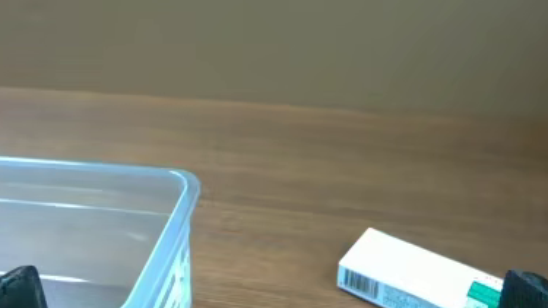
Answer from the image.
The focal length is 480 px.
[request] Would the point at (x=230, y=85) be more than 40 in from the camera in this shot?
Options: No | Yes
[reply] No
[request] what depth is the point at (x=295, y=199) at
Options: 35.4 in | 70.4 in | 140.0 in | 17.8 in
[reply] 17.8 in
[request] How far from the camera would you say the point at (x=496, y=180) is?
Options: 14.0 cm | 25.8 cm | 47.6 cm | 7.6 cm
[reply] 47.6 cm
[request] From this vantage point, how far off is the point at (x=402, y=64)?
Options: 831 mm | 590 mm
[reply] 590 mm
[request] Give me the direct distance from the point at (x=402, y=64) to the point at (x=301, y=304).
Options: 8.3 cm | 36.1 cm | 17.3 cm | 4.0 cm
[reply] 36.1 cm
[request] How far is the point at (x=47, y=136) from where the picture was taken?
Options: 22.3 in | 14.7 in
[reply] 22.3 in
